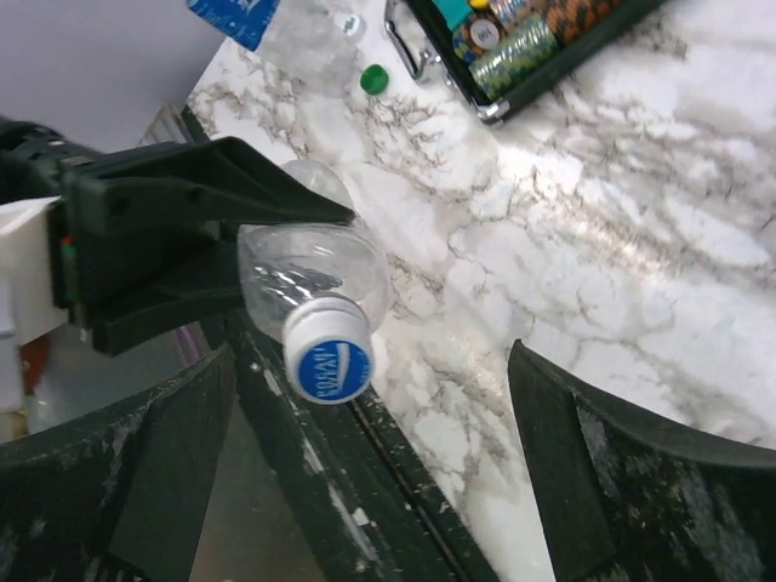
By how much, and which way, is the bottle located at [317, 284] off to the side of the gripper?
2.2 cm left
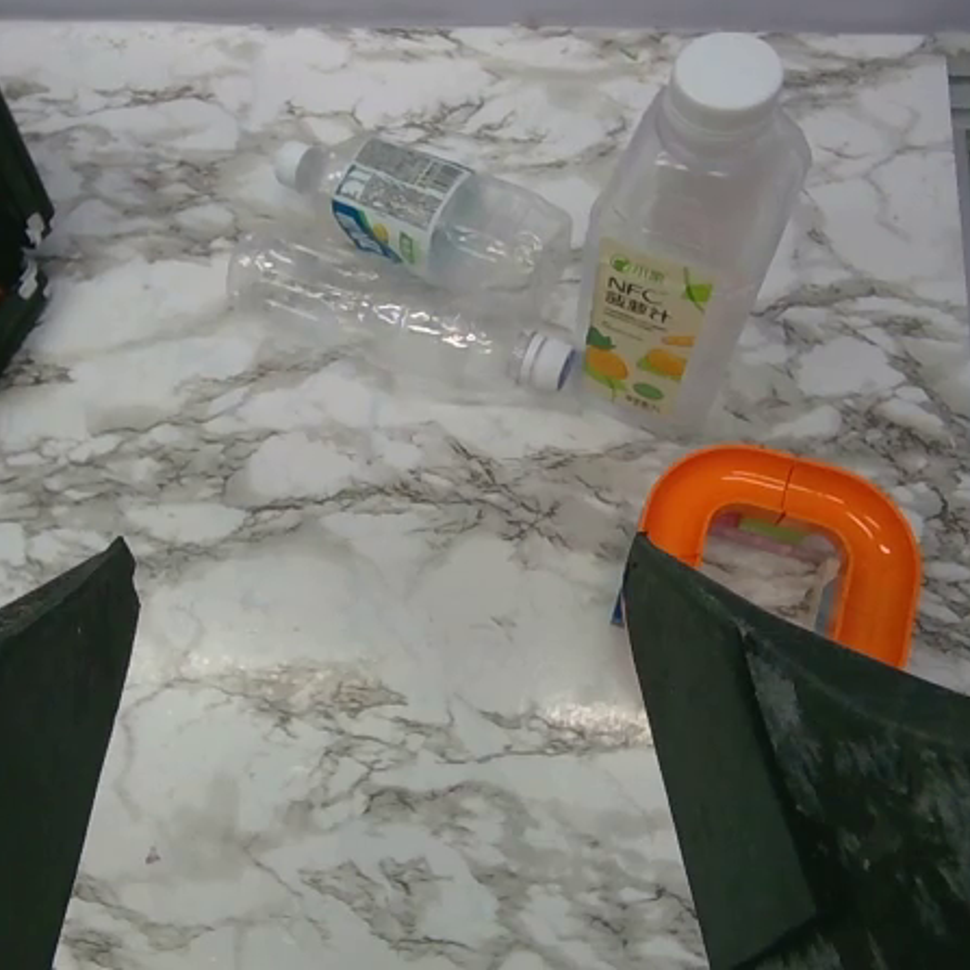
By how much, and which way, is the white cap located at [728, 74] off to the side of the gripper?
12.1 cm right
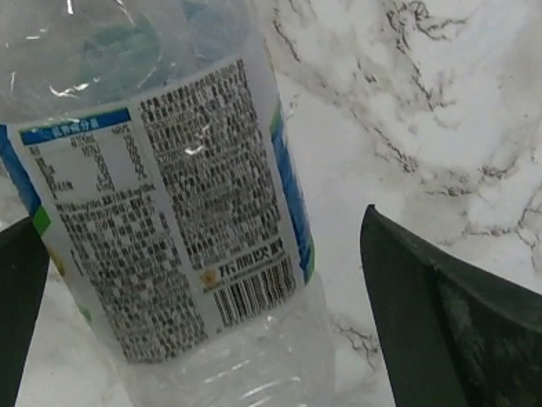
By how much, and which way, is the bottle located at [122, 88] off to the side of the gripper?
1.4 cm left
